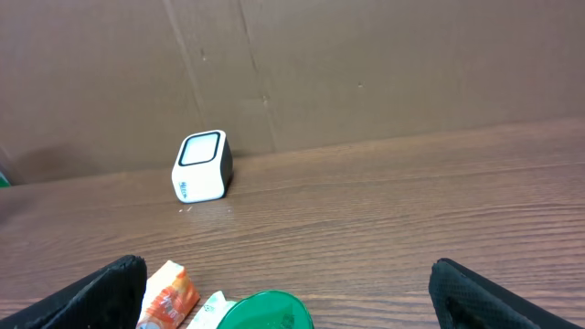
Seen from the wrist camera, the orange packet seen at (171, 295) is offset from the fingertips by 117 mm to the left.
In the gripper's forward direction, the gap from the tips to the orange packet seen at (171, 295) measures 137 mm.
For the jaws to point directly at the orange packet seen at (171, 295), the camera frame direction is down.
